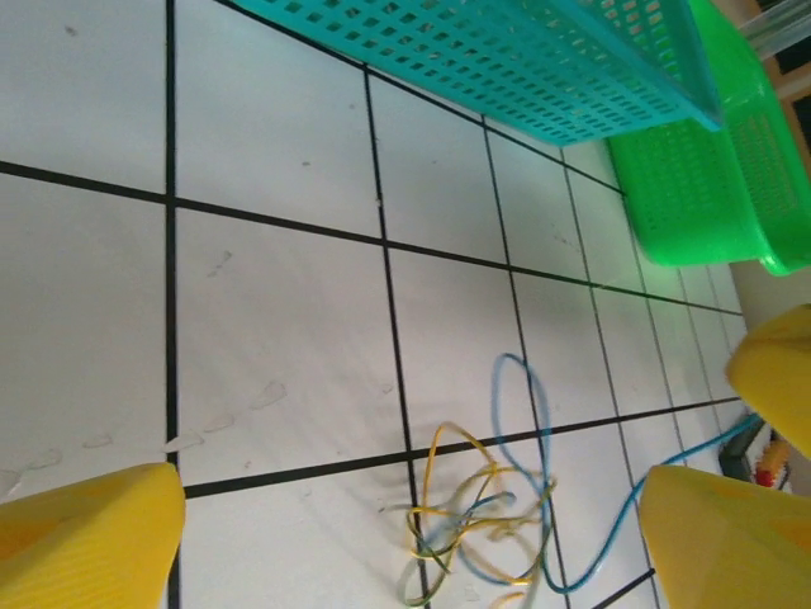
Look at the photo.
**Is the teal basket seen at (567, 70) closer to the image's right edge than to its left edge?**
yes

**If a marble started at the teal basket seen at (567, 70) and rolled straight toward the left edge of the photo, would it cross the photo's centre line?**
yes

